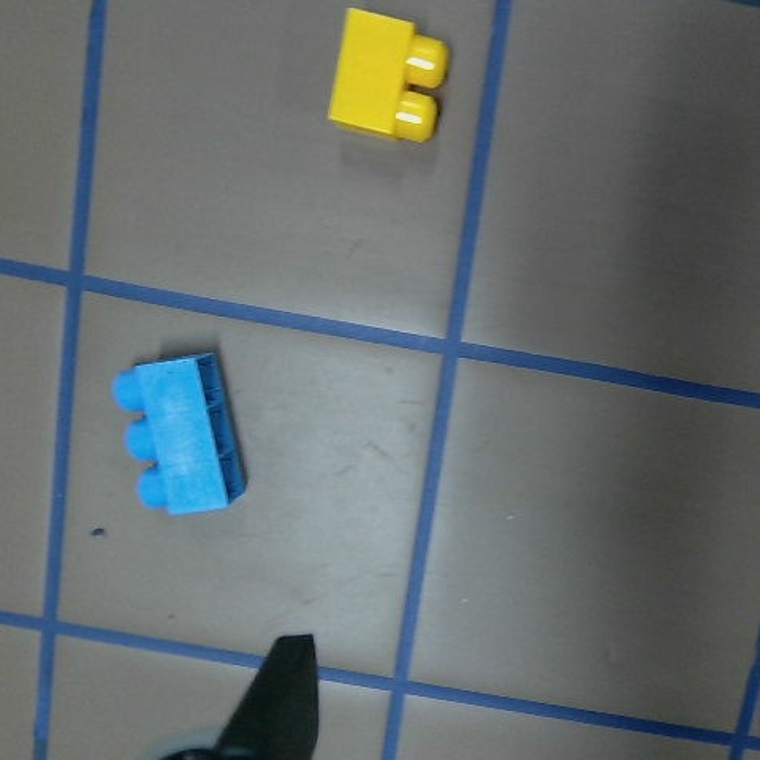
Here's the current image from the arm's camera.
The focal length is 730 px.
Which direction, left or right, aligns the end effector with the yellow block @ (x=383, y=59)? My answer: left.
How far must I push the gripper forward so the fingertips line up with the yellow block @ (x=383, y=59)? The yellow block @ (x=383, y=59): 0.28 m.
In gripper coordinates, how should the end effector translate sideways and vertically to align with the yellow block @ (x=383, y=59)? Go 0.07 m left and 0.21 m up.
